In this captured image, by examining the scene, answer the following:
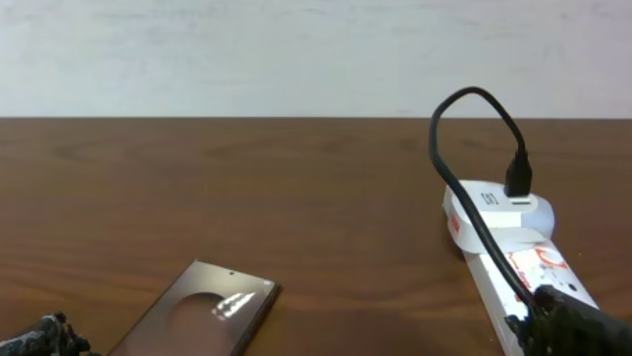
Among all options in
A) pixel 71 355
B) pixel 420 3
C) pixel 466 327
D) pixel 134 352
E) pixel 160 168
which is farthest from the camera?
pixel 420 3

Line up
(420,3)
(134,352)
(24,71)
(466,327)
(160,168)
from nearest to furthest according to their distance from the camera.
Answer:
1. (134,352)
2. (466,327)
3. (160,168)
4. (420,3)
5. (24,71)

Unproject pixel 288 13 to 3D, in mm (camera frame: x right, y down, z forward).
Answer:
(-34, -199, 543)

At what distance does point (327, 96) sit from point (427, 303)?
0.34m

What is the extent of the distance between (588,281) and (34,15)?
26.18 inches

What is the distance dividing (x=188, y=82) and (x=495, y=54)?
39.2 cm

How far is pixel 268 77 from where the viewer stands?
0.58m

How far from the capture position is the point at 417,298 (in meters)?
0.33

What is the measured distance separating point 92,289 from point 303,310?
0.534ft

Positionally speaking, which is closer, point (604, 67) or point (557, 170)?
point (557, 170)

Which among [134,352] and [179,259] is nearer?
[134,352]

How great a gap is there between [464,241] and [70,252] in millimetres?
320

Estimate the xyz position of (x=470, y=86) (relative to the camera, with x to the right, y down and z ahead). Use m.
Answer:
(0.195, -0.116, 0.590)

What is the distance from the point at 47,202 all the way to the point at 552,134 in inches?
22.84

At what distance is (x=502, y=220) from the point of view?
0.33m

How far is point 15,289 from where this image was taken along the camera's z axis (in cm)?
33.0

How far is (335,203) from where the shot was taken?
437 millimetres

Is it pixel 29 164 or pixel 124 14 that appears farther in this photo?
pixel 124 14

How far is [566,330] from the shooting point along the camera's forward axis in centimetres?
8.2

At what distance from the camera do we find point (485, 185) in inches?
13.86

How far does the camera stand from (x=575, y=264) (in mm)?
365

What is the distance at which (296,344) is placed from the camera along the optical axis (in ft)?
0.97

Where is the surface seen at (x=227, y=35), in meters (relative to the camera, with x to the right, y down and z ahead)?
(-0.112, -0.178, 0.557)
